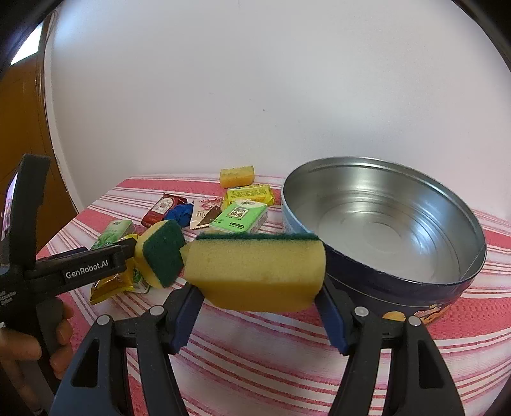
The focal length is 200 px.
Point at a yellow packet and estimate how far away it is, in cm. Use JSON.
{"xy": [254, 192], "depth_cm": 29.8}
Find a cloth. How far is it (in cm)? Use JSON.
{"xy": [181, 212], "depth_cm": 26.6}
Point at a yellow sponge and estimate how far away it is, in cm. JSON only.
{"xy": [240, 272], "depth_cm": 8.8}
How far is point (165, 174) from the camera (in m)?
0.480
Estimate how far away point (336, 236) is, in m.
0.231
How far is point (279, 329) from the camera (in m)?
0.146
